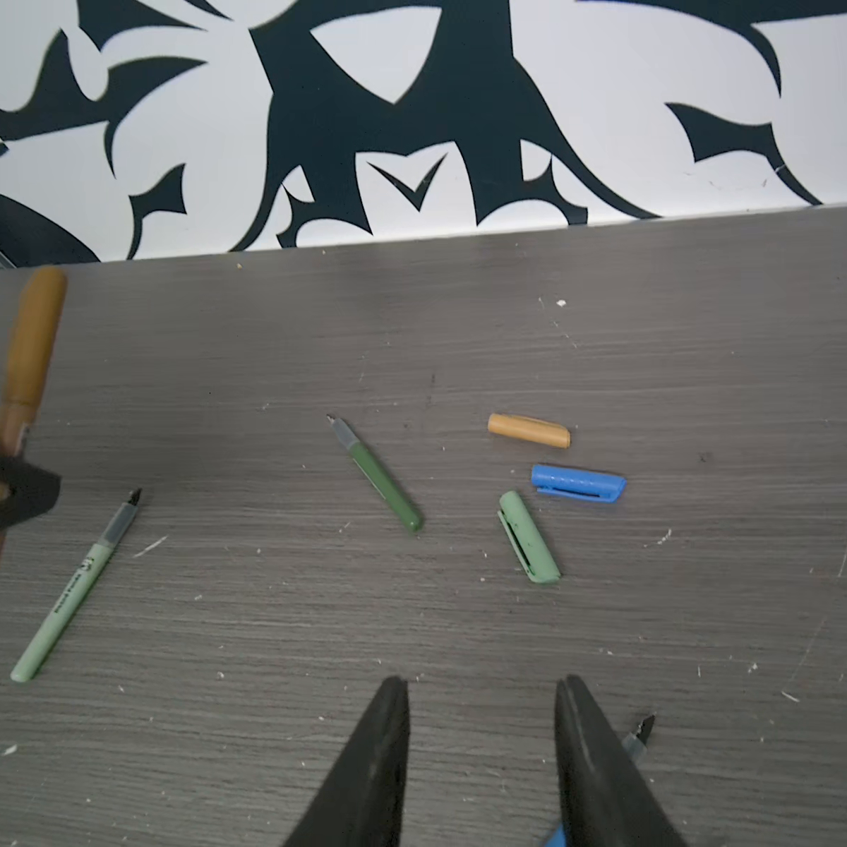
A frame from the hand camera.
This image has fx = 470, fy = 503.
Q: Sliding the pale green pen at 85,577 straight sideways out of the frame, which way is the longer trip, right or left?
A: right
Q: Approaching the blue cap at 574,483 to sweep it apart from the pale green pen at 85,577: come at it from the right or left, in camera terms?
A: left
Q: Which side of centre, left or right, is the only one the blue cap at 574,483 is present in?
A: right
